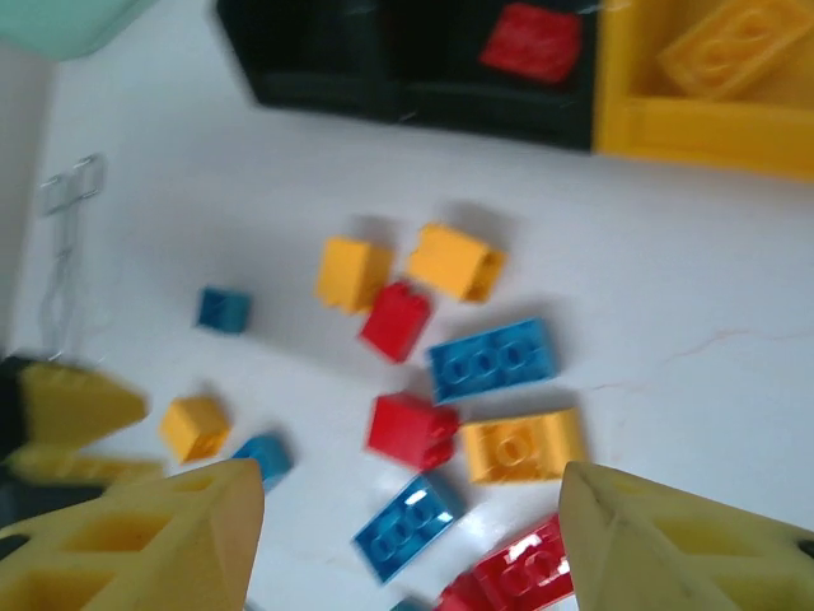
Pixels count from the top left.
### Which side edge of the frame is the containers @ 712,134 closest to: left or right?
right

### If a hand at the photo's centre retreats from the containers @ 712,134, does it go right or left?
left

